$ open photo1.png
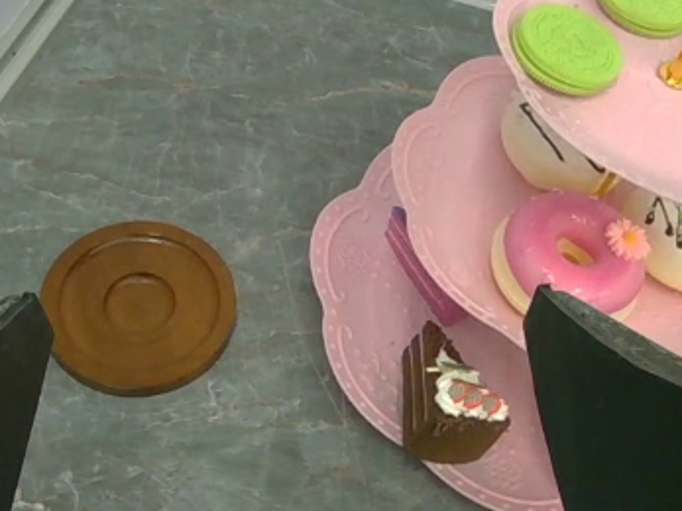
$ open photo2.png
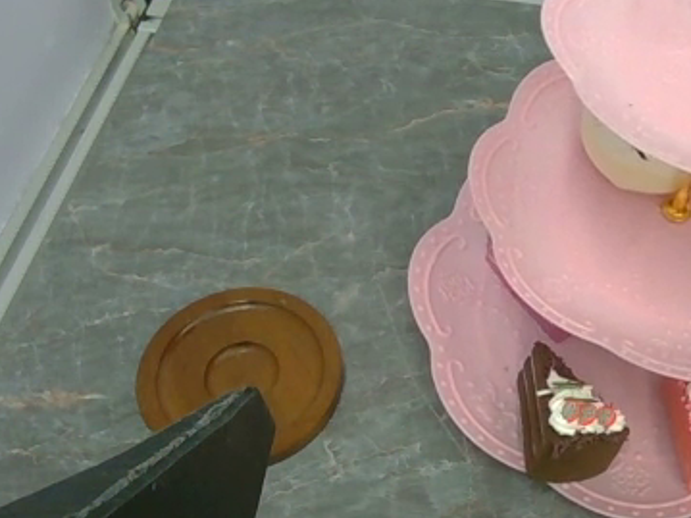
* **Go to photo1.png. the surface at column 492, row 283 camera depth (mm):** 399
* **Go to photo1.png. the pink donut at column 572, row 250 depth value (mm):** 388
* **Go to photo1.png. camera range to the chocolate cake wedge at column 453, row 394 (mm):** 429
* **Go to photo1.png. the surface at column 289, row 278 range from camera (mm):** 513
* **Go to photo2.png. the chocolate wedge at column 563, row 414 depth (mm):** 393
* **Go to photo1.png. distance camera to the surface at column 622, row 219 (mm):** 394
